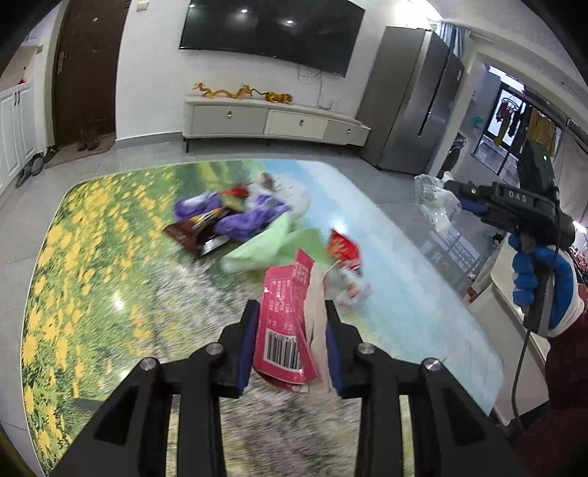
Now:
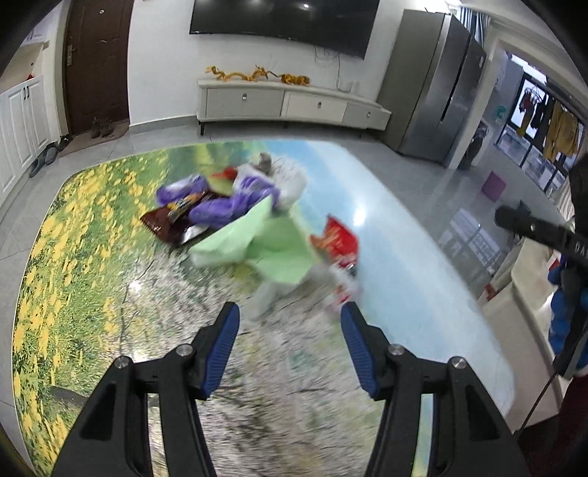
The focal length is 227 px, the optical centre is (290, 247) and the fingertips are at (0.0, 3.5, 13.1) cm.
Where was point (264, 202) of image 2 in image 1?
[284, 217]
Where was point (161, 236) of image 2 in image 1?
[187, 247]
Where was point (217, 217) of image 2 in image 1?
[239, 230]
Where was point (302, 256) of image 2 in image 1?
[320, 262]
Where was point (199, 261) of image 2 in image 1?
[231, 268]
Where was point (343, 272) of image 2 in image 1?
[352, 273]
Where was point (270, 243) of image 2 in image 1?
[293, 251]
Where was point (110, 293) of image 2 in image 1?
[136, 301]
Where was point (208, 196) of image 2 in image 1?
[226, 211]
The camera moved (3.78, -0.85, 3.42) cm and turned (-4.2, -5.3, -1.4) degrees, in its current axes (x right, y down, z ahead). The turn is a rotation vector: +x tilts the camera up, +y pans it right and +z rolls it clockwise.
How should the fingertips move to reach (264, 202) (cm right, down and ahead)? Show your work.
In image 1: (284, 217)
Lens distortion: small
Without the rotation = (284, 217) rotated by (4.2, 5.3, 1.4) degrees = (306, 200)
Shift in x = 306 - 264 = 42 px
Pixels from centre = 306 - 290 = 16 px
Depth = (focal length × move right - pixels from centre × move ahead) / shift = (227 × 3.78 - 16 × 3.42) / 42 = (858.06 - 54.72) / 42 = 803.34 / 42 = 19.1 cm
Right of the camera = (x - centre x) × depth / focal length = (264 - 290) × 19.1 / 227 = -2.2 cm
Down from the camera = (y - centre y) × depth / focal length = (202 - 247) × 19.1 / 227 = -3.8 cm
Offset = (right, down, depth) - fingertips = (-2.2, -3.8, 19.1) - (0.0, 3.5, 13.1) = (-2.2, -7.3, 6.0) cm
Would closing now pinch that exact spot? no
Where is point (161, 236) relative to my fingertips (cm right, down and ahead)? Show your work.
In image 1: (187, 247)
Lens distortion: too large to triangulate
Depth by eye ≈ 19.2 cm
Right of the camera ≈ -12.5 cm
Down from the camera ≈ -1.0 cm
Offset = (right, down, depth) - fingertips = (-12.5, -1.0, 19.2) - (0.0, 3.5, 13.1) = (-12.5, -4.5, 6.1) cm
Would closing now pinch that exact spot? no
